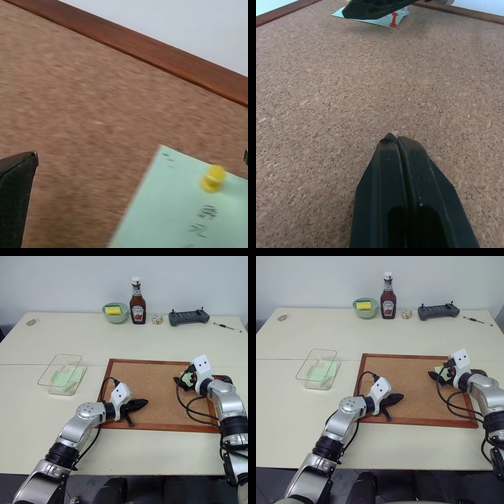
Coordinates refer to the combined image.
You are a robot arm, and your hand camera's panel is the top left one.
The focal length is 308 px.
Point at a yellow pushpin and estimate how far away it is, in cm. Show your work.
Position in the image: (213, 178)
Opposite edges: (207, 191), (220, 165)
Size in the image = √((220 − 207)² + (191 − 165)²) = 29 px
True size ≈ 1.1 cm
Distance from the camera = focal length × true size ÷ size in the image = 308 × 1.1 ÷ 29 = 11.7 cm
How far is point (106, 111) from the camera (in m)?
0.14
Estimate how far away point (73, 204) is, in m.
0.11
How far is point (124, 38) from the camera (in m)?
0.17
